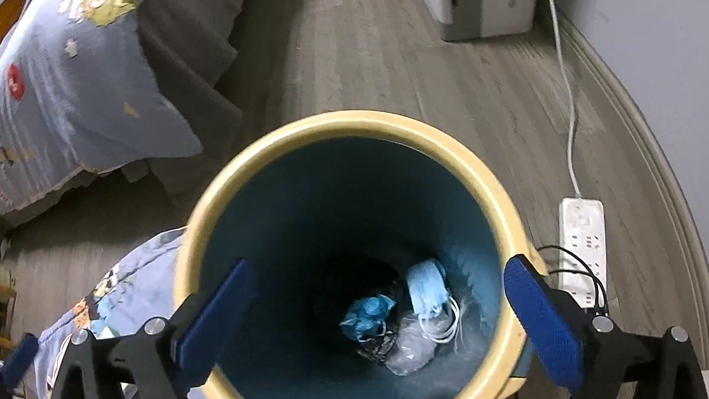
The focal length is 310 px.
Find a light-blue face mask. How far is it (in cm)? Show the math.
Position in the image: (426, 287)
Edge pixels: (408, 294), (446, 286)
Size in the image = √((446 − 408)² + (294 − 286)²) = 39 px
Physical size ≈ 4.9 cm
Distance from the camera = focal length × physical size ÷ size in the image = 310 × 4.9 ÷ 39 = 38.9 cm
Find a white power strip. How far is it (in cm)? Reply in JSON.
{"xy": [583, 239], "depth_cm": 38.0}
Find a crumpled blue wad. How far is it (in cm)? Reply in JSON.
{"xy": [367, 312], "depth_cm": 35.2}
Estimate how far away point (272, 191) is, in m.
0.270
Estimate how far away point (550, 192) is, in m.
0.454
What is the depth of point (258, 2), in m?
0.969
